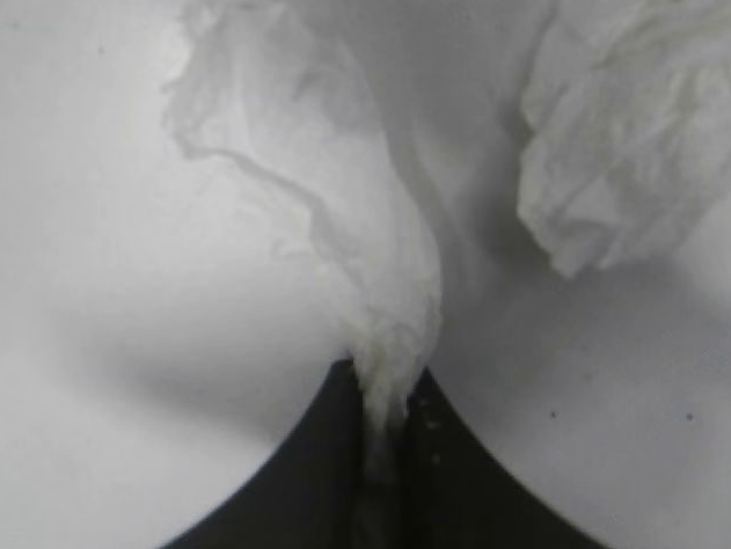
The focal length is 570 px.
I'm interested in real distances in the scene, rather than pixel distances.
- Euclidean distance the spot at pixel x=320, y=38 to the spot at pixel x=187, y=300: 0.057 metres
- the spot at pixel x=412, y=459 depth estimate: 0.096 metres
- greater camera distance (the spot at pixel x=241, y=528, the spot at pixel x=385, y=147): the spot at pixel x=385, y=147
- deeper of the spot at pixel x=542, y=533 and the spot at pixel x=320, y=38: the spot at pixel x=320, y=38
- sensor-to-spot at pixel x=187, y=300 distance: 0.116 metres
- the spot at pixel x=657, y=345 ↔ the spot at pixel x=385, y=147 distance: 0.069 metres
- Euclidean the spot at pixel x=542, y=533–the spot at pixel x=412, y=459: 0.034 metres
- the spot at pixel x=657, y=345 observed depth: 0.117 metres
